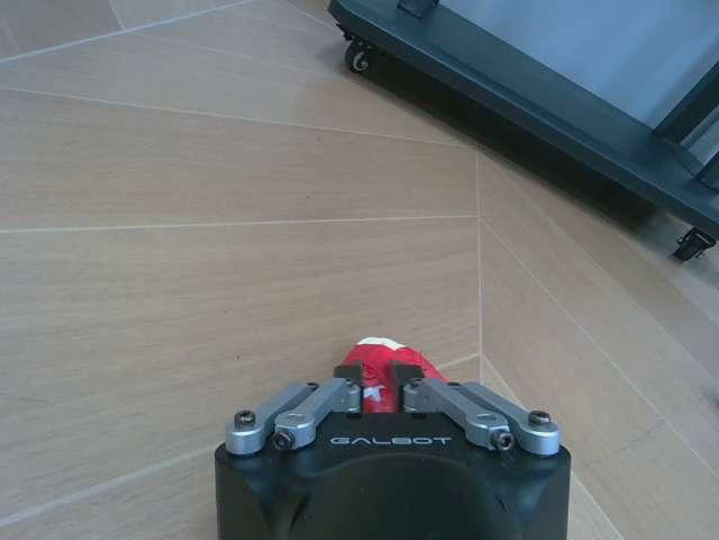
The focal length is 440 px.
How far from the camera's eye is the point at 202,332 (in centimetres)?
22.8

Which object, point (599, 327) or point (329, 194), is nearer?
point (329, 194)

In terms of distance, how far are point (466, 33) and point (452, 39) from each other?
0.127 m

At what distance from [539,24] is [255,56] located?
657mm

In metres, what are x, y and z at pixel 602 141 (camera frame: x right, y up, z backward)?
(0.331, 0.176, -0.579)

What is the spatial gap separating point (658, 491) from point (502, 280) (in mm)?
185

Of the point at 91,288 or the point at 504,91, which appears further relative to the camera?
the point at 504,91

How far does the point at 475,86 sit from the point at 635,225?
347 millimetres

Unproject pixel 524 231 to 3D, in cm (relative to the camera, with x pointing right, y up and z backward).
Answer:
(18.9, 4.8, -48.7)

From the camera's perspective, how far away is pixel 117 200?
26.5cm

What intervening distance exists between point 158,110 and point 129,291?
19.2 cm

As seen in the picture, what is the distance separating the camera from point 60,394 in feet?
0.588

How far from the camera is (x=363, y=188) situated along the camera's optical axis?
403 millimetres

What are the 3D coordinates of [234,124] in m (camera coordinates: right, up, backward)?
(-0.105, 0.132, -0.387)

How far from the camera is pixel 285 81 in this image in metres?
0.500

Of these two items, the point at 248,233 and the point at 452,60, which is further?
the point at 452,60

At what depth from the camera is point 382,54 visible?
623mm

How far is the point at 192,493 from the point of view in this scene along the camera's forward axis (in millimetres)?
175

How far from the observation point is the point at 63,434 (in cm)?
17.0

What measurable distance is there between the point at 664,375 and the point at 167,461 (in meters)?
0.419

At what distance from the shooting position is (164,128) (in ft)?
1.108

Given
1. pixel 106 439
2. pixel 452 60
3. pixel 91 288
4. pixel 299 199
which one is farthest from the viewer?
pixel 452 60

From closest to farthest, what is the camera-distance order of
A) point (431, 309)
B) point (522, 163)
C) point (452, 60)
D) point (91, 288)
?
point (91, 288) < point (431, 309) < point (452, 60) < point (522, 163)
